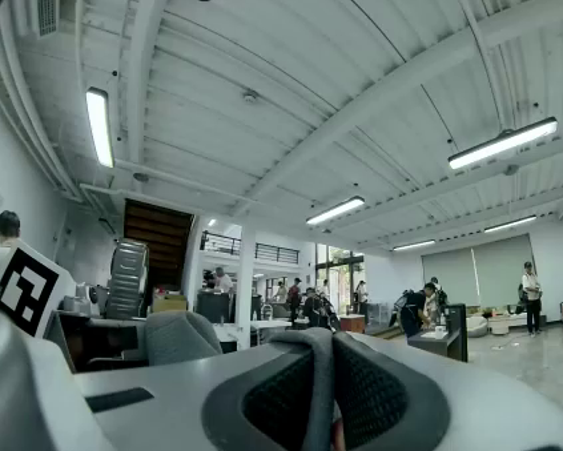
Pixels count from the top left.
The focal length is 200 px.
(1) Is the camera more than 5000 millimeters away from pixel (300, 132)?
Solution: no
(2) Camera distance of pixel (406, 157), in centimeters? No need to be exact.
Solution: 213 centimeters
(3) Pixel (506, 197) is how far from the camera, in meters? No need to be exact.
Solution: 2.31 meters
